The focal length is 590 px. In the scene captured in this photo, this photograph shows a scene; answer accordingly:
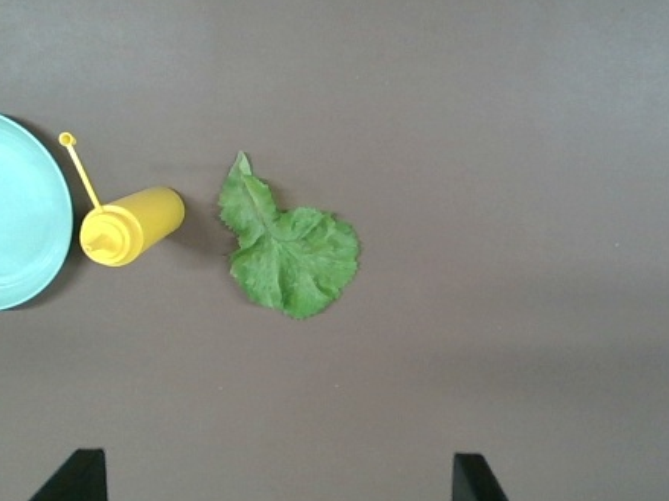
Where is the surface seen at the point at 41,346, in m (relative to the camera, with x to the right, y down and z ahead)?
(-0.304, 0.100, 0.605)

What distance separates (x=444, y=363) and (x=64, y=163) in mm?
426

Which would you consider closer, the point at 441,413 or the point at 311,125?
the point at 311,125

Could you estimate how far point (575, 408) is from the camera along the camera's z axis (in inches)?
24.22

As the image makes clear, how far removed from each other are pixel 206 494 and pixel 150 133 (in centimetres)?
38.8

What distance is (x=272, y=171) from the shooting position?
0.568m

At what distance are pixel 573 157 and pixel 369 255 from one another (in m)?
0.215

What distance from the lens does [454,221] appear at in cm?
57.7

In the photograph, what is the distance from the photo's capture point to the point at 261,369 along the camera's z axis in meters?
0.608

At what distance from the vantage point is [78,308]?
596mm

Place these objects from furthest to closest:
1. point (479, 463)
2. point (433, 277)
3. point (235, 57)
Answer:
point (433, 277) > point (235, 57) > point (479, 463)

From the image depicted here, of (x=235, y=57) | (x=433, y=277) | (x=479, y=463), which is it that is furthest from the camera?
(x=433, y=277)

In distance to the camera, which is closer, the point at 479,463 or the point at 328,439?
the point at 479,463

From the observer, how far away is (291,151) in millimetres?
564

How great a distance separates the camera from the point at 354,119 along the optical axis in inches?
21.95

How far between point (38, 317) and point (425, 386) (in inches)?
15.94

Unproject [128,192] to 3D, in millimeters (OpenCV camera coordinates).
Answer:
(-201, -57, 573)

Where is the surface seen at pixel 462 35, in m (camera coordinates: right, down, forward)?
(0.117, -0.197, 0.542)

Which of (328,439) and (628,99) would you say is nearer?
(628,99)

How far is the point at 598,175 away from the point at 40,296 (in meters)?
0.565

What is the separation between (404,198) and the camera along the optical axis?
1.878 feet

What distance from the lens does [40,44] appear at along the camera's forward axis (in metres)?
0.545

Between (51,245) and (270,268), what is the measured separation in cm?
21.7
